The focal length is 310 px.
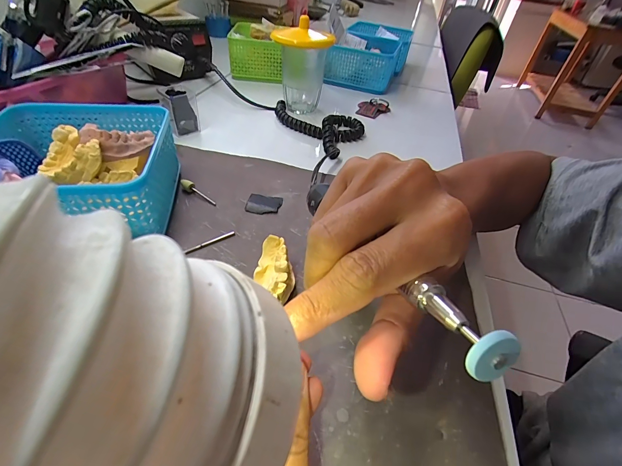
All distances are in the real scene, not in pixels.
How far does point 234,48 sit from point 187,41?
72mm

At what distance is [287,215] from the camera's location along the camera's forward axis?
295 millimetres

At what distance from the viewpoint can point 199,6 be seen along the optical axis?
0.71 metres

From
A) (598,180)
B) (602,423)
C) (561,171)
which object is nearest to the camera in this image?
(602,423)

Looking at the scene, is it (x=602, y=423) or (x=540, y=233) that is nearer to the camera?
(x=602, y=423)

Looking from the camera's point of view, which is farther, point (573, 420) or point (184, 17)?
point (184, 17)

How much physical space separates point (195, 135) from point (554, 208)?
40.4cm

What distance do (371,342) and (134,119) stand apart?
295 mm

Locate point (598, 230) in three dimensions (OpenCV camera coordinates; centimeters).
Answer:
(23.7, -0.2, 25.9)

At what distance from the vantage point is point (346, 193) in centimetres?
15.6

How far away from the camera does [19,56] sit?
314 millimetres

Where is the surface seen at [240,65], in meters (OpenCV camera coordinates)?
(-0.120, -0.284, 0.534)

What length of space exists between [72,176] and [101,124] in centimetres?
7.1

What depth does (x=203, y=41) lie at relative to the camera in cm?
50.0

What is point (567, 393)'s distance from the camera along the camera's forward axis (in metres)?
0.31

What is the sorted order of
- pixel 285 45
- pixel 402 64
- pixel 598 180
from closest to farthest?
pixel 598 180
pixel 285 45
pixel 402 64

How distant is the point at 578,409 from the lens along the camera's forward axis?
0.939 ft

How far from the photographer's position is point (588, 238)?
0.894 ft

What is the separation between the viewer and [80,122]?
291 millimetres

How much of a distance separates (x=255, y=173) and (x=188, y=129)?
12.6 centimetres

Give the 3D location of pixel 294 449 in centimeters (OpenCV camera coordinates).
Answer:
(-0.5, 7.0, 10.2)

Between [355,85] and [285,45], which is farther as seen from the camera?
[355,85]
